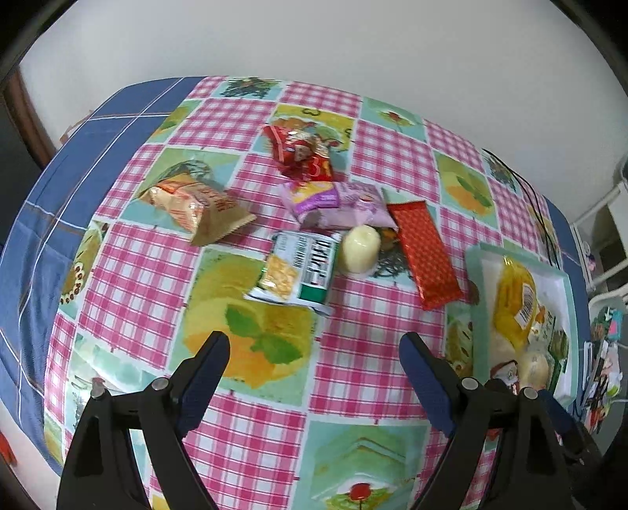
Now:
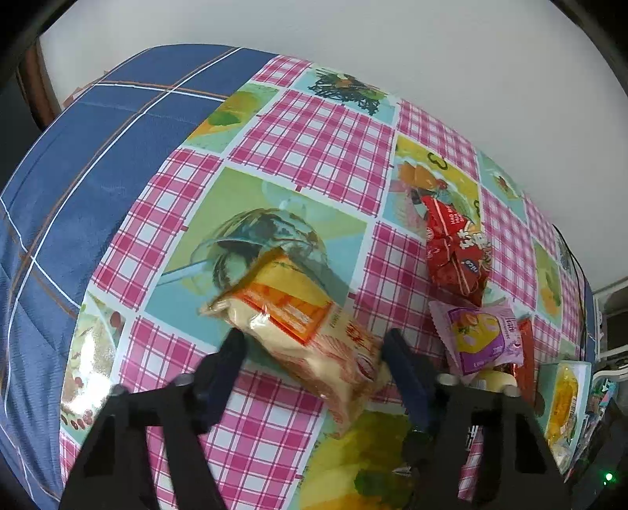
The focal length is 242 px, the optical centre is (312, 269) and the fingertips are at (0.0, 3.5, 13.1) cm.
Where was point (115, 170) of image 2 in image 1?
[109, 163]
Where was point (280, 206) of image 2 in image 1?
[191, 159]
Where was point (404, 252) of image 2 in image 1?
[267, 165]
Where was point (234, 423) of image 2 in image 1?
[152, 265]
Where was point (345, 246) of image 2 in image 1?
[224, 168]
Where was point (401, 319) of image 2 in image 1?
[260, 200]
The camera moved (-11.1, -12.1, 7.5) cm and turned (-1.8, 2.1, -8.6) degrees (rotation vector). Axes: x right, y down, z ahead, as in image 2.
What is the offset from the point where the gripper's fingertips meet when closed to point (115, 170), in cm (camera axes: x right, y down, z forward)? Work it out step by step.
Same point in image 1: (109, 163)
Lens distortion: too large to triangulate
Depth by eye ~ 13.7 cm
Right of the camera ~ -16.3 cm
Down from the camera ~ -8.2 cm
From the fingertips = (right, down, depth) - fingertips = (-16.3, -8.2, 13.7) - (0.0, 3.5, 13.1) = (-16.3, -11.7, 0.6) cm
Is that point where the fingertips would close? no
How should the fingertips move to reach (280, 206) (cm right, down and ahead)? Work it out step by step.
Same point in image 1: (191, 159)
Lens distortion: too large to triangulate
Depth by eye ~ 15.8 cm
Right of the camera = (x - centre x) * depth / focal length = (280 - 312) * 15.8 / 242 = -2.1 cm
Down from the camera = (y - centre y) * depth / focal length = (206 - 269) * 15.8 / 242 = -4.1 cm
From the fingertips = (right, down, depth) - fingertips = (-2.1, -4.1, 15.8) - (0.0, 3.5, 13.1) = (-2.1, -7.6, 2.7) cm
Is that point where the fingertips would close? no
